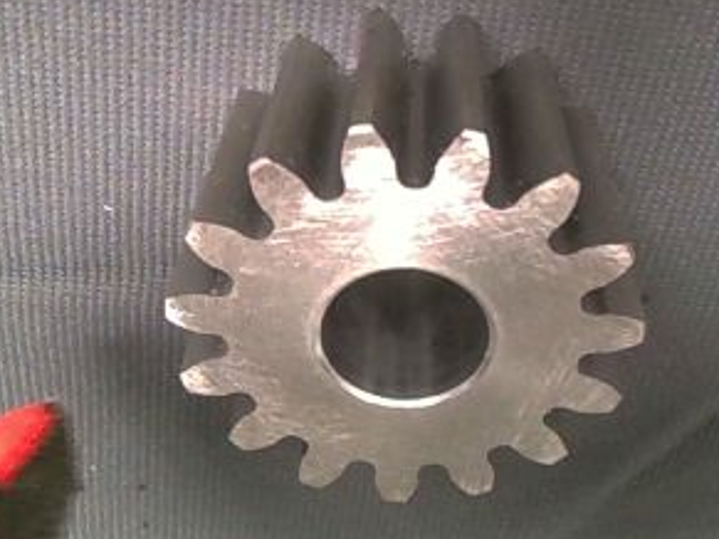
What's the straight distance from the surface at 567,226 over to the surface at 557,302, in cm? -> ~0.7 cm
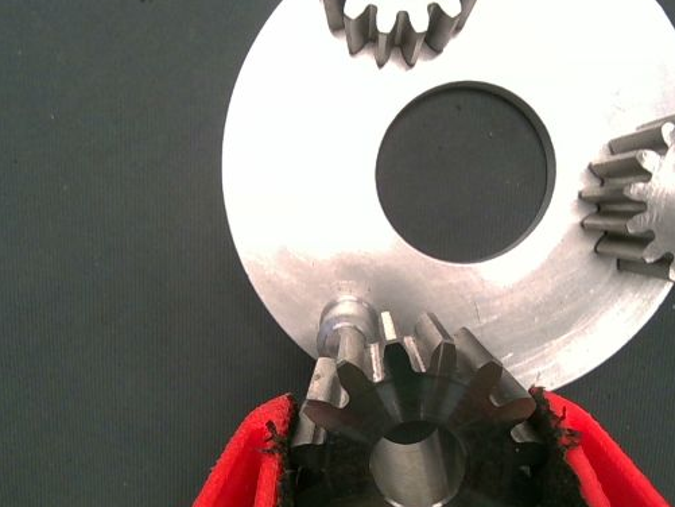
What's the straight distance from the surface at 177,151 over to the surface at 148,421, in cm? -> ~8.4 cm
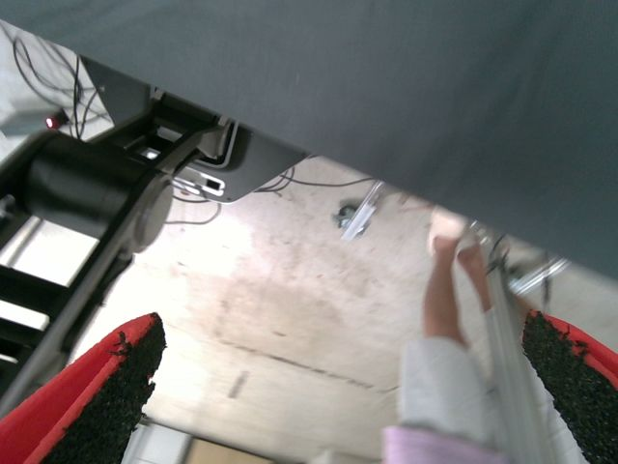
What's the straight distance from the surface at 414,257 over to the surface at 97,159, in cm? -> ~121.8 cm
